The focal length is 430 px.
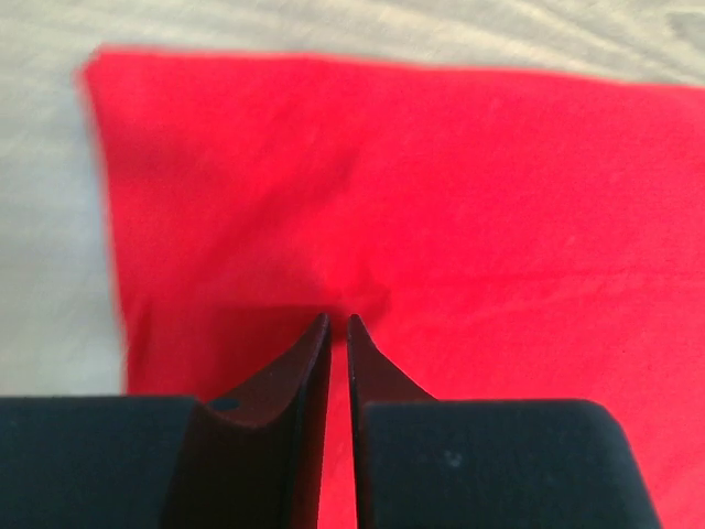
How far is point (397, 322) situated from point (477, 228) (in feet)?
0.16

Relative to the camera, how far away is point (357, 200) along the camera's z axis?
0.15 metres

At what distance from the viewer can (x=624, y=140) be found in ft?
0.60

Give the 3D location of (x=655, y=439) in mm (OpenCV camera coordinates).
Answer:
(158, 89, 224)

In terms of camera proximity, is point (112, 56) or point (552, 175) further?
point (552, 175)

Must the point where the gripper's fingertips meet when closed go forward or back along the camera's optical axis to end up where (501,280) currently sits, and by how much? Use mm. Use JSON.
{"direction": "forward", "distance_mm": 26}

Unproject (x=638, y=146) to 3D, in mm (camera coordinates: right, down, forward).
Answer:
(123, -54, 185)

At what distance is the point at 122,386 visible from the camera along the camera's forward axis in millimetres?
140

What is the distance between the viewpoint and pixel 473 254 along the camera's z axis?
0.17m

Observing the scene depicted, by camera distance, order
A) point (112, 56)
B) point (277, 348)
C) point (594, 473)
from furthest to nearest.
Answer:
point (277, 348) → point (112, 56) → point (594, 473)

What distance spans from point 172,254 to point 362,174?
0.223ft

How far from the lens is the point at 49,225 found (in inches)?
4.93

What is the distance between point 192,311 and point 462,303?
0.10m

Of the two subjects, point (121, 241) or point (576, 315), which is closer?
point (121, 241)

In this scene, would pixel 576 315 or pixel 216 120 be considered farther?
pixel 576 315

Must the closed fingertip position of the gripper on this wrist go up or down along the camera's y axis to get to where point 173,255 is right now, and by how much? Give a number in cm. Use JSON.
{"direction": "up", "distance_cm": 2.3}

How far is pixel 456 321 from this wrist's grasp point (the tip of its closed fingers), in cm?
5.2

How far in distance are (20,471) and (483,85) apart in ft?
0.55

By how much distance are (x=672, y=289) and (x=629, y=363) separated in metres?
0.04

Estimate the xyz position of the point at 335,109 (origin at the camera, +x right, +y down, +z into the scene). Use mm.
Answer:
(-7, -53, 143)

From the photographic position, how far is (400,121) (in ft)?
0.49

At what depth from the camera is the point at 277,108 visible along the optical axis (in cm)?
13.7

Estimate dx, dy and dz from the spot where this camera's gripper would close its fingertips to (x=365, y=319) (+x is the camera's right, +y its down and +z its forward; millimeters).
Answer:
(10, -1, 11)

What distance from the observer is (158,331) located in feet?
0.45

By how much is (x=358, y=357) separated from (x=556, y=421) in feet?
0.24

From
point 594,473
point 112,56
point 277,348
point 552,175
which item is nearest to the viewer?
point 594,473

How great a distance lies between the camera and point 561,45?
0.548ft
